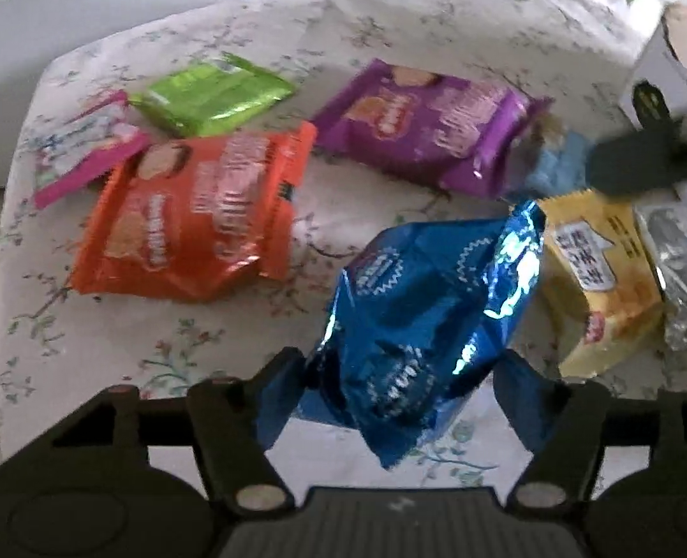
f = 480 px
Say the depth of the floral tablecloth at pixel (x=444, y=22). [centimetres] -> Roughly 33.8 cm.
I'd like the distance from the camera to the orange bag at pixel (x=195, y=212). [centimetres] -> Somewhere near 18.7 cm.
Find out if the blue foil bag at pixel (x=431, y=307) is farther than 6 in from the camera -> no
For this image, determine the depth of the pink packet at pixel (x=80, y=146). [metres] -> The camera is 0.221 m from the pink packet at pixel (x=80, y=146).
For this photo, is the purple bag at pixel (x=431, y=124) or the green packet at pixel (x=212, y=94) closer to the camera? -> The purple bag is closer to the camera.
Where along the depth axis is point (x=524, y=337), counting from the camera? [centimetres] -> Roughly 19.5 cm from the viewpoint.
